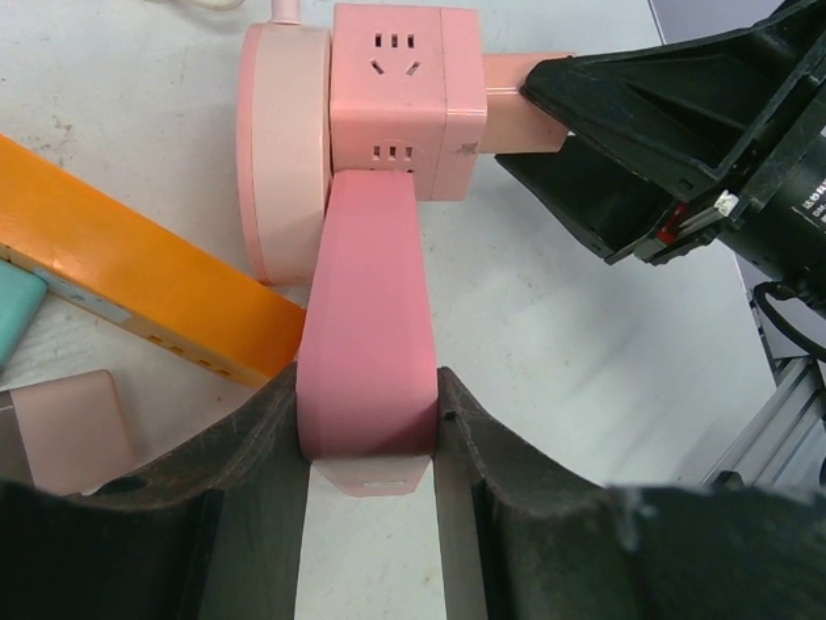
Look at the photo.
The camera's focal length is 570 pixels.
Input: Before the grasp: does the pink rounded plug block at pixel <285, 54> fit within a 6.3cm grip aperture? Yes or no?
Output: yes
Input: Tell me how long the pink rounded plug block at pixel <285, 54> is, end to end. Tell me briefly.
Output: The actual length of the pink rounded plug block at pixel <285, 54> is close to 9.2cm.
